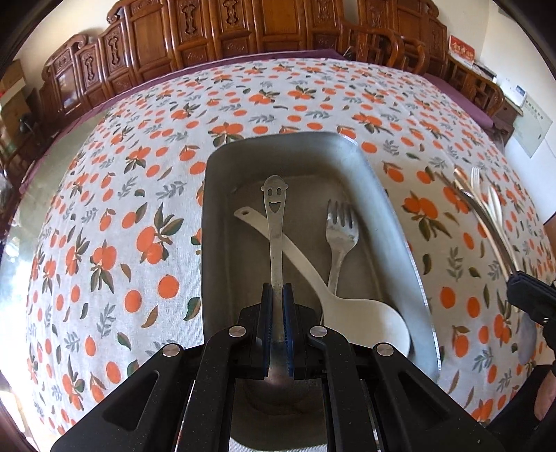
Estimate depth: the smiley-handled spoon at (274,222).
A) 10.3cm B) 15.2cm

B

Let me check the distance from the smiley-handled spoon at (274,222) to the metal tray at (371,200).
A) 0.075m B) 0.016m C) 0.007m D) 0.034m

A

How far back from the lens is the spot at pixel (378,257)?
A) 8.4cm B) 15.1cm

B

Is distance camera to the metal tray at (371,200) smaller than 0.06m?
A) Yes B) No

B

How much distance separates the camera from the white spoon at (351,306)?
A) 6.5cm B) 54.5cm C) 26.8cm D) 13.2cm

D

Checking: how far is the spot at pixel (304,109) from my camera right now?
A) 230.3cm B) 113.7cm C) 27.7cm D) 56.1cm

C

